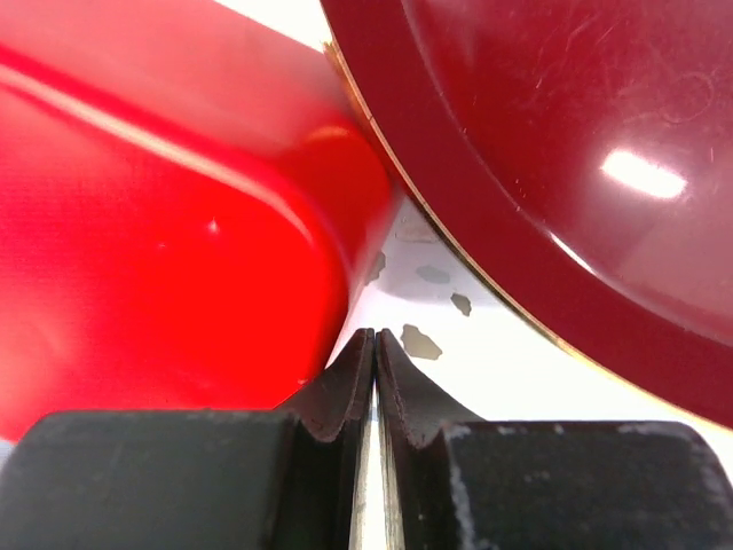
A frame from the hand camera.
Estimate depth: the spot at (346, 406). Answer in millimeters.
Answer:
That's 84 mm.
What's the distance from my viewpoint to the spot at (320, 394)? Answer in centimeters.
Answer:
Somewhere near 9.1 cm.
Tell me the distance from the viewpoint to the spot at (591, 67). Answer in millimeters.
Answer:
Somewhere near 97 mm.
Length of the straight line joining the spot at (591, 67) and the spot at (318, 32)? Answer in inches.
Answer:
That's roughly 2.6 in.
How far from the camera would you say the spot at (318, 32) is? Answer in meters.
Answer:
I'd say 0.114 m.
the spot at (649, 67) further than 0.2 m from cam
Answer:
No
